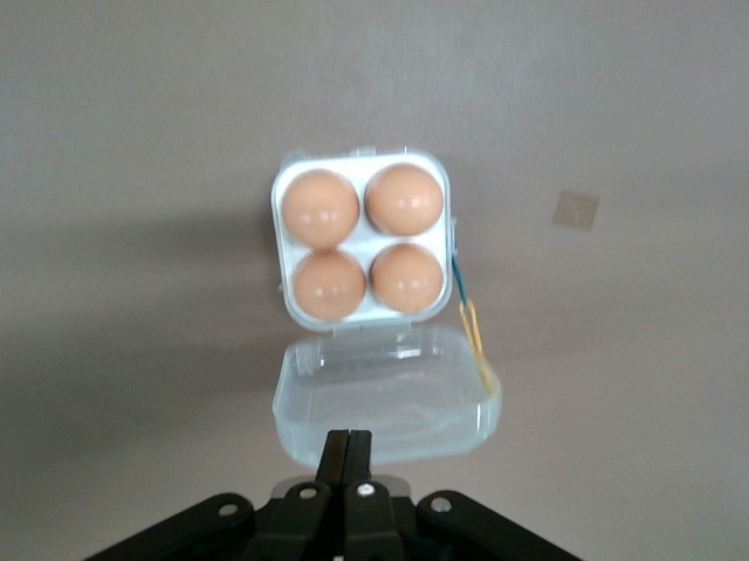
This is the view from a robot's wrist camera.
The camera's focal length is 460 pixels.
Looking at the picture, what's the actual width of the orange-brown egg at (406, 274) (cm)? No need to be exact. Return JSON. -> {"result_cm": 4}
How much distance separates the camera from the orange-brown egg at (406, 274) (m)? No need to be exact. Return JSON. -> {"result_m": 0.25}
